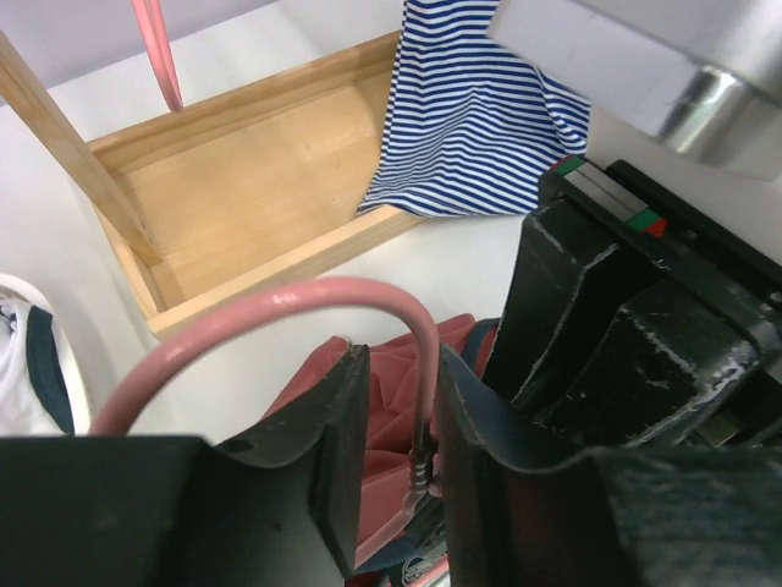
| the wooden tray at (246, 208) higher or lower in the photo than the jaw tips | Higher. |
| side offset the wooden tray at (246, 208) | Left 17.7 cm. |
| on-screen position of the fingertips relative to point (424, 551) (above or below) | Above. |
